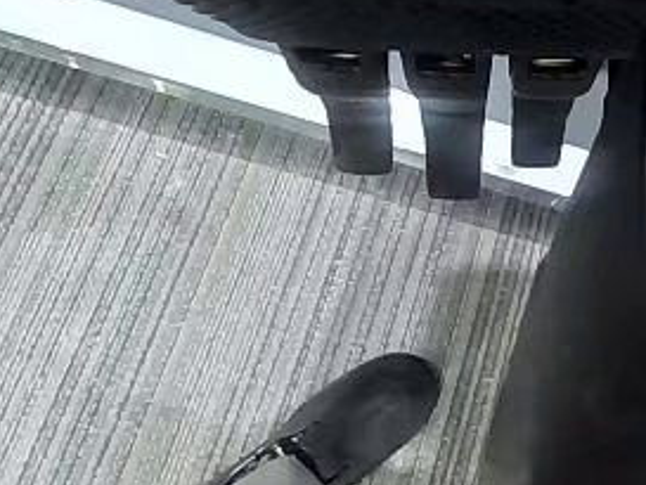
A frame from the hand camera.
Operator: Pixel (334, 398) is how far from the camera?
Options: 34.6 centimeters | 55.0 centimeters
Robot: 55.0 centimeters
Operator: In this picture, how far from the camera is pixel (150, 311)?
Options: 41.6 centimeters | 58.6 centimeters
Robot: 58.6 centimeters
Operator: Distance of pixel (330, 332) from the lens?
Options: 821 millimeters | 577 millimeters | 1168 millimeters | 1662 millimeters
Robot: 577 millimeters
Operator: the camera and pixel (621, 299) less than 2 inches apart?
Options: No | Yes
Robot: No
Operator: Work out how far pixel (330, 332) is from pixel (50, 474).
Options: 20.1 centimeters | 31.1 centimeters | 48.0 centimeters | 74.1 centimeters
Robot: 20.1 centimeters
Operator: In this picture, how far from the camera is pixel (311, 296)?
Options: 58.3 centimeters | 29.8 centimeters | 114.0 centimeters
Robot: 58.3 centimeters
